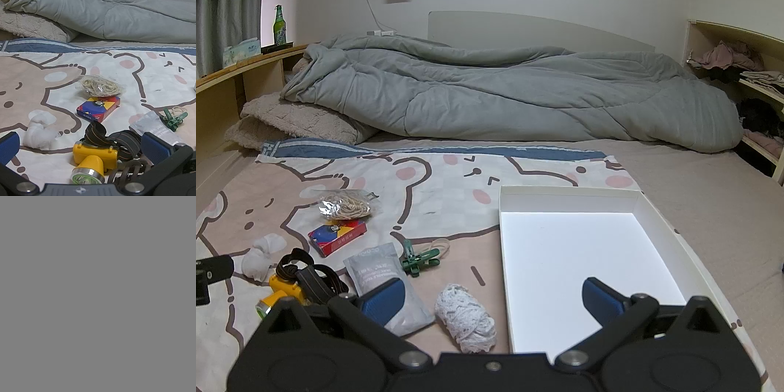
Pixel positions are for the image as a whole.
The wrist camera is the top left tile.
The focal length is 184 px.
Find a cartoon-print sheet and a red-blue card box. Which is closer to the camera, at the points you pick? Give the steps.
Cartoon-print sheet: at (1, 83), depth: about 48.2 cm
Red-blue card box: at (98, 106), depth: about 40.0 cm
Comparison: 40.0 < 48.2
Closer: red-blue card box
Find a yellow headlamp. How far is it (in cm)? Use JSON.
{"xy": [93, 160], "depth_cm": 26.2}
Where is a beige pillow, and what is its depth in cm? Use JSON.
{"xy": [1, 26], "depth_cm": 61.3}
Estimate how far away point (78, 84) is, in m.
0.491
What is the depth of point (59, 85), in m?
0.493
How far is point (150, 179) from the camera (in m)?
0.064
